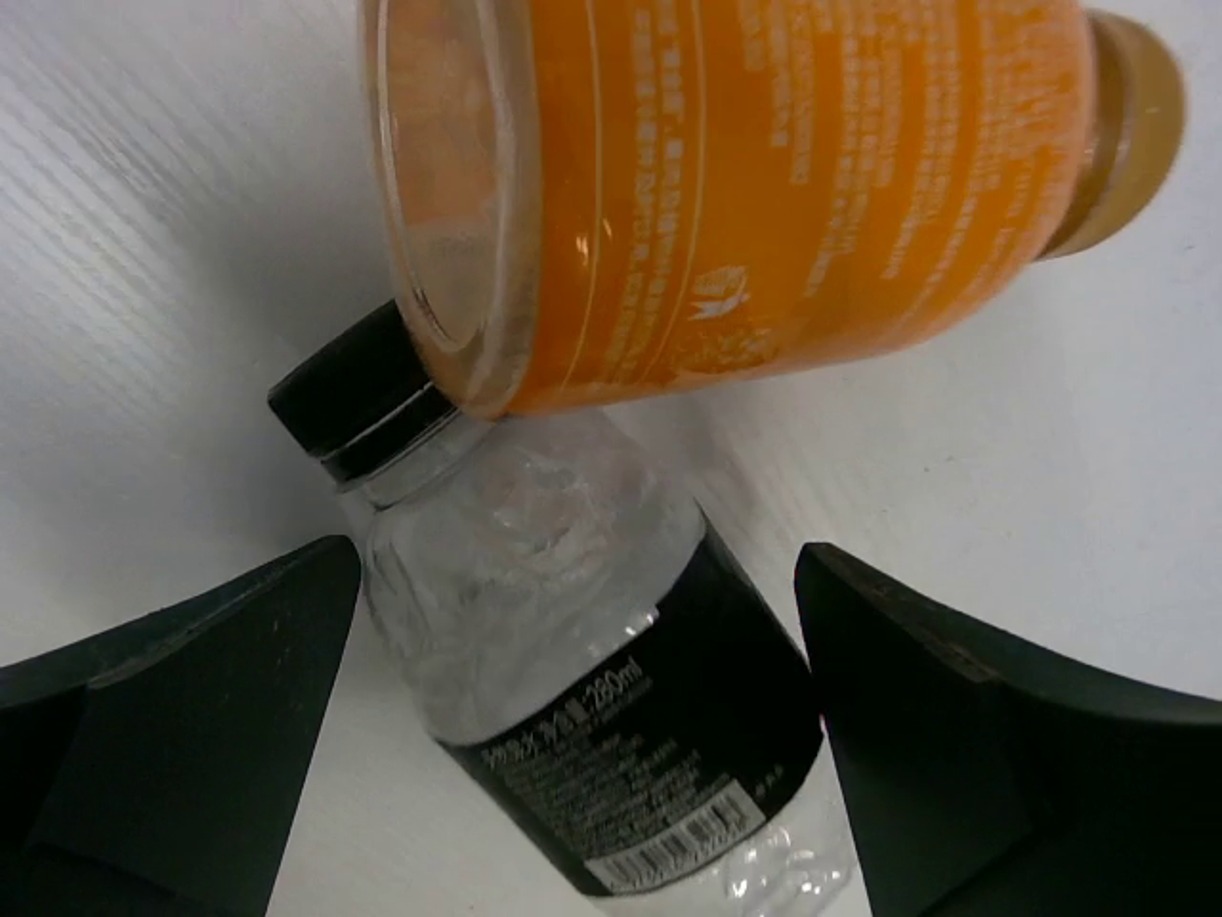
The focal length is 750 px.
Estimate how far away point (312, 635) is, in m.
0.13
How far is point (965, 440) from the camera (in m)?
0.18
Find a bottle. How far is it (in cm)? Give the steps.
Location: (583, 640)
Endpoints: (427, 729), (713, 531)
Apparent size = sqrt((713 - 427)^2 + (729 - 531)^2) = 348 px
True size: about 5.7 cm
Distance = focal length * true size / apparent size = 750 * 5.7 / 348 = 12.3 cm
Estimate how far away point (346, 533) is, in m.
0.15
